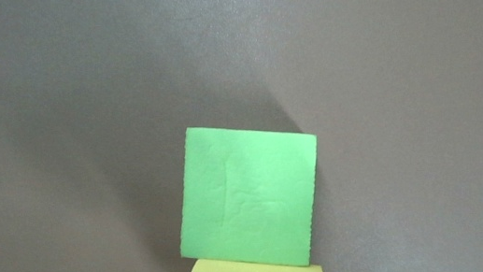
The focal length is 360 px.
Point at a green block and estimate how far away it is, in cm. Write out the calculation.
Location: (248, 180)
Edges: (244, 261), (251, 130)
Size in pixels = √((251 - 244)² + (261 - 130)²) = 131 px
Actual size ≈ 5.9 cm
Distance from the camera = focal length × actual size / size in pixels = 360 × 5.9 / 131 = 16.2 cm
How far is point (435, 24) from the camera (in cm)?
21.6
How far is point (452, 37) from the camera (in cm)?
21.7
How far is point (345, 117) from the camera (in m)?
0.221
